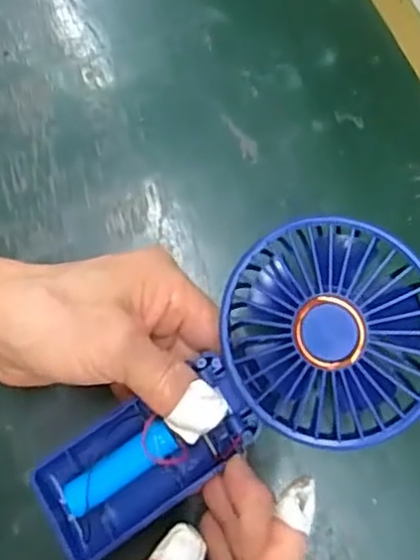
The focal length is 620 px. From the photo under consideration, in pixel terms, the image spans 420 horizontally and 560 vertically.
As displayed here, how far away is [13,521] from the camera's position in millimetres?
312

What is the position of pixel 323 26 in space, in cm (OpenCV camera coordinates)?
(7.1, -15.7, 35.9)

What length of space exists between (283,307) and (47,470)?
120mm

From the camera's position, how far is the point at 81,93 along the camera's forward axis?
0.359m

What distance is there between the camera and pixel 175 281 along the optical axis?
0.265 m

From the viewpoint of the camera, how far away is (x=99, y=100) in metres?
0.357

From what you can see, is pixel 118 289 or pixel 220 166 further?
pixel 220 166

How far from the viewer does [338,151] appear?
34.8 centimetres

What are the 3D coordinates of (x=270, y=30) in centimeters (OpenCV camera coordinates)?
(3.8, -15.7, 36.4)

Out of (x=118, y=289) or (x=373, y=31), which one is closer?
(x=118, y=289)

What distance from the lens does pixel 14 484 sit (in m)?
0.315

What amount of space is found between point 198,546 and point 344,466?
93 millimetres

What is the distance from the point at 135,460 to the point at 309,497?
0.078m

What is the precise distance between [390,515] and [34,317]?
0.191m

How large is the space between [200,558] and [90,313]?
0.098 metres

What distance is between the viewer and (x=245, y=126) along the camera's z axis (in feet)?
1.146

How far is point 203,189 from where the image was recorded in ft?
1.124

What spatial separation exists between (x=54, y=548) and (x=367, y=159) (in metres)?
0.248

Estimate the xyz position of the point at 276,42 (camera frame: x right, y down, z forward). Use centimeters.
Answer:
(4.1, -14.8, 36.2)

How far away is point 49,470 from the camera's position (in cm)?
28.2
